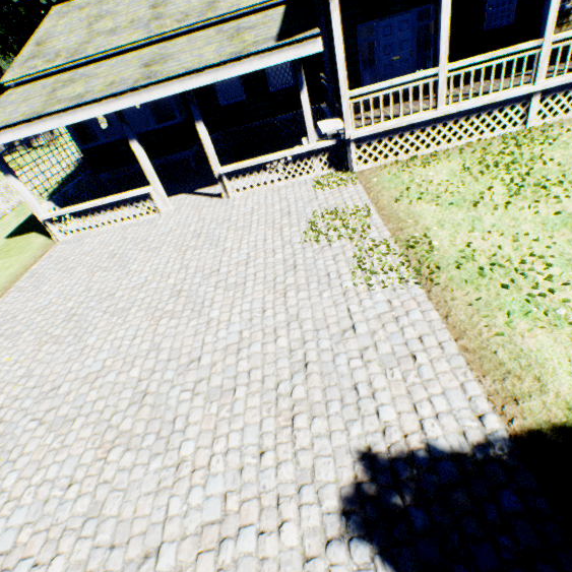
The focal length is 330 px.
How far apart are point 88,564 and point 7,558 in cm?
107

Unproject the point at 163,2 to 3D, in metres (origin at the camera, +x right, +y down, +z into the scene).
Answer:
(-4.48, -10.33, 12.06)

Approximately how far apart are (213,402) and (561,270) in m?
5.51

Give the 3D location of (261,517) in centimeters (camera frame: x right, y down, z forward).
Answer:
(-25, 237, 331)

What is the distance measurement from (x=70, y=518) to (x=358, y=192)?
8300mm

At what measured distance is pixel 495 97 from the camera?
8.52 meters

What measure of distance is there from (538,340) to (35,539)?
6.43 metres

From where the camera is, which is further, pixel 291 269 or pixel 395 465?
pixel 291 269

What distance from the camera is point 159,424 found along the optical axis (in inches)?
177

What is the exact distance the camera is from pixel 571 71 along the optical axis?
8928 millimetres

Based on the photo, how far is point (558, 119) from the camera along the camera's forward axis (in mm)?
9016

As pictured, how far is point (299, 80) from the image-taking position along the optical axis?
28.4ft

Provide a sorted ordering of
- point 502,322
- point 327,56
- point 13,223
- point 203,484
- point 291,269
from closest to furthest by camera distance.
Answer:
point 203,484 → point 502,322 → point 291,269 → point 327,56 → point 13,223

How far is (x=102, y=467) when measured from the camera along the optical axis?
4.20m

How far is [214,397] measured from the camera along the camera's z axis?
4606mm

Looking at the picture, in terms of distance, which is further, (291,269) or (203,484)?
(291,269)

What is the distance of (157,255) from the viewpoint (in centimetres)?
855

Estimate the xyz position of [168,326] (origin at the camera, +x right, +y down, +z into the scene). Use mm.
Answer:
(-2202, 767, 6127)

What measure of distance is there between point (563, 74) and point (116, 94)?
11447mm

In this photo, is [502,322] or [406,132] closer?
[502,322]

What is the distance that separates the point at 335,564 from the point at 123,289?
679cm

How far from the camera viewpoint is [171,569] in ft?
10.4

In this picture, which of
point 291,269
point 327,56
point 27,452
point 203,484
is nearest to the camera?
point 203,484
